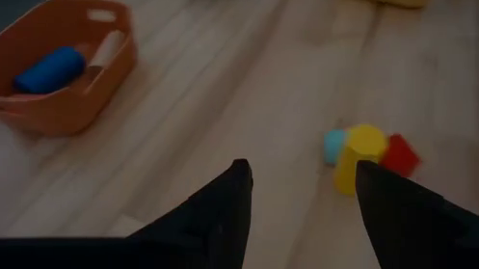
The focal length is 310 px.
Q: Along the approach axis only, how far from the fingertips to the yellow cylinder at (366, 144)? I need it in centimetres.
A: About 10.1 cm.
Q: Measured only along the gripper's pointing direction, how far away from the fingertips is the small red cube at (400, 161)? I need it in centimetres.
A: About 12.1 cm.
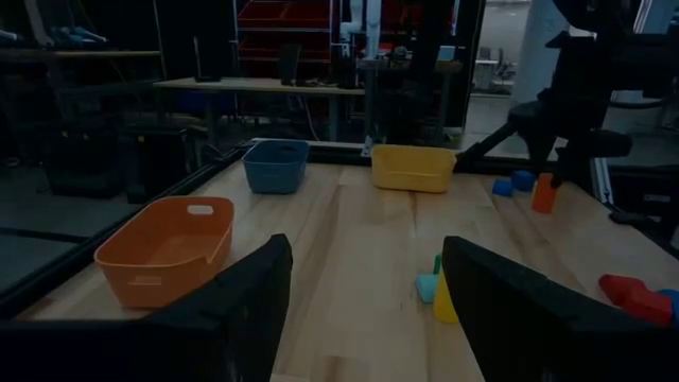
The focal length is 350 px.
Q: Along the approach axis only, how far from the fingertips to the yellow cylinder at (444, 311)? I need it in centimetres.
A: About 17.2 cm.
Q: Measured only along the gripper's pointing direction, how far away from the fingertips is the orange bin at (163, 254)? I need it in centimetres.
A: About 26.7 cm.
